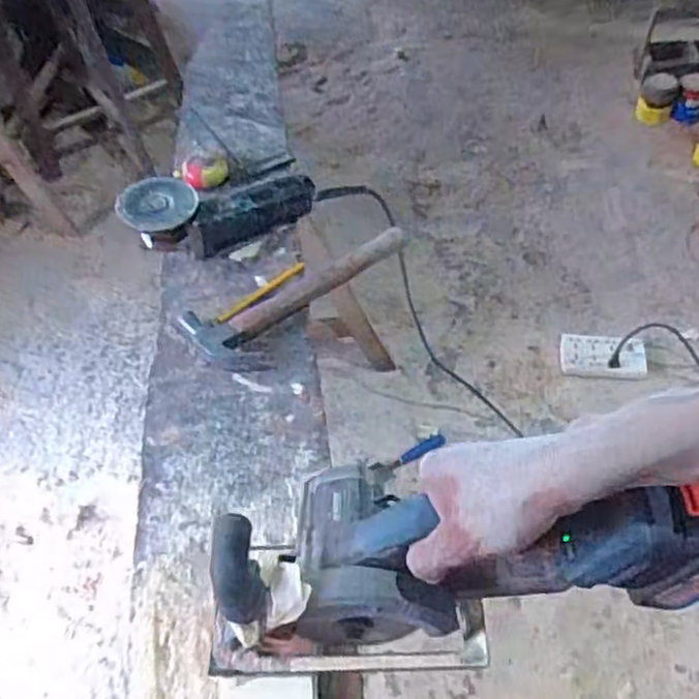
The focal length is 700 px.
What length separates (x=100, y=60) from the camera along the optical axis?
2.077 m

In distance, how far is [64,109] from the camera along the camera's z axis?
2107 millimetres

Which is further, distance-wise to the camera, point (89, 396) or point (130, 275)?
point (130, 275)

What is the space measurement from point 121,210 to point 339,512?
1.779ft

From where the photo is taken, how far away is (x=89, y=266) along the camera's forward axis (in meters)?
1.888

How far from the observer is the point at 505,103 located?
2.209m

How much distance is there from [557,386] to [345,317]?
1.695 feet

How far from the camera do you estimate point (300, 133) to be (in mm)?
2247

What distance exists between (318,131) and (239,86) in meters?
1.020

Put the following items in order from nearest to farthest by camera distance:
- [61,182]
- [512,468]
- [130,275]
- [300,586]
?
1. [512,468]
2. [300,586]
3. [130,275]
4. [61,182]

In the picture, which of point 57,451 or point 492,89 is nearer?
point 57,451

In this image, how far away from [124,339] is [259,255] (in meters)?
0.891

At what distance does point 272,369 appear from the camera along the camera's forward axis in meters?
0.858

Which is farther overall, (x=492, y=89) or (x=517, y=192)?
(x=492, y=89)

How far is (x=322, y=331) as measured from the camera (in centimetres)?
155.9

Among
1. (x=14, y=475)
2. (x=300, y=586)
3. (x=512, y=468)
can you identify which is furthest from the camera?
(x=14, y=475)

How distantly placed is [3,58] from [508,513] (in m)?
2.017

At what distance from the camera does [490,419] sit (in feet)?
5.156

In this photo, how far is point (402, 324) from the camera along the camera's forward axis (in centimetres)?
174.9

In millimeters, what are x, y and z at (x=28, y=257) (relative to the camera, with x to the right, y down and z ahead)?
(-891, -254, 1931)

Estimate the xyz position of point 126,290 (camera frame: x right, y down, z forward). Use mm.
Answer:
(-587, -157, 1832)

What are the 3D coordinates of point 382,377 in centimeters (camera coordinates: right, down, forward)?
(7.7, 6.7, 164.7)

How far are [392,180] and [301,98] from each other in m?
0.556
